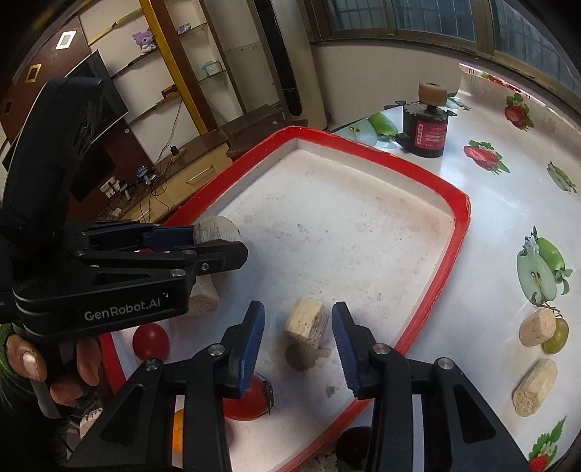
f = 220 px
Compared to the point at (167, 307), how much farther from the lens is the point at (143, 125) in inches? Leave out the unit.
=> 48.5
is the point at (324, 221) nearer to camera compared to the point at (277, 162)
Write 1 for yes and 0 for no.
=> 1
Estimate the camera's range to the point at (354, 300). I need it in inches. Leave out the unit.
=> 5.6
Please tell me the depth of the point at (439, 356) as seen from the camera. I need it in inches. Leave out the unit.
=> 4.3
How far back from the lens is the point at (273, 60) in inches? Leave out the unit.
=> 48.4
